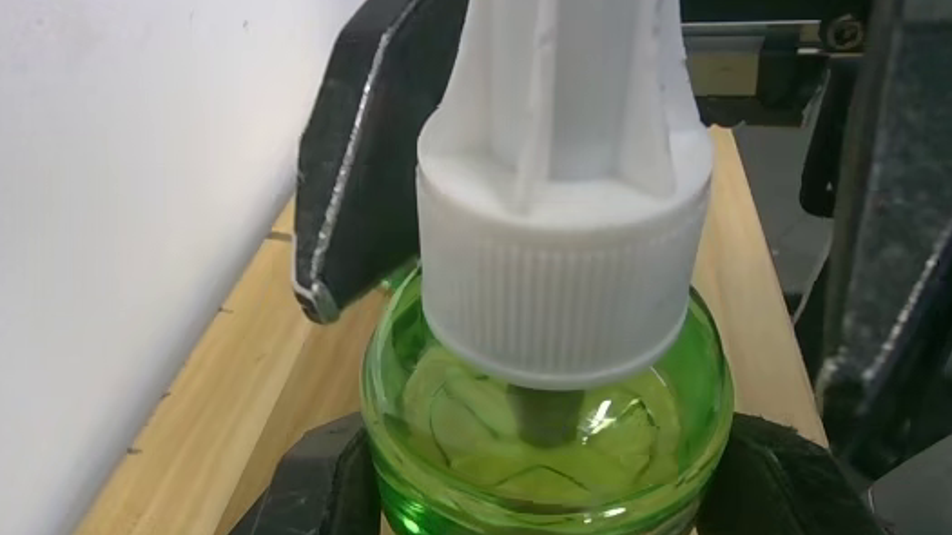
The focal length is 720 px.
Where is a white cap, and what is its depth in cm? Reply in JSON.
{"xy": [566, 149], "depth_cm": 5.4}
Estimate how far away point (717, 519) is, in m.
0.084
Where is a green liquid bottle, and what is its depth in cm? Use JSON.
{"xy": [537, 505], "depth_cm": 7.1}
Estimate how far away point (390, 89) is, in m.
0.075
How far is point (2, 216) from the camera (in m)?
0.241
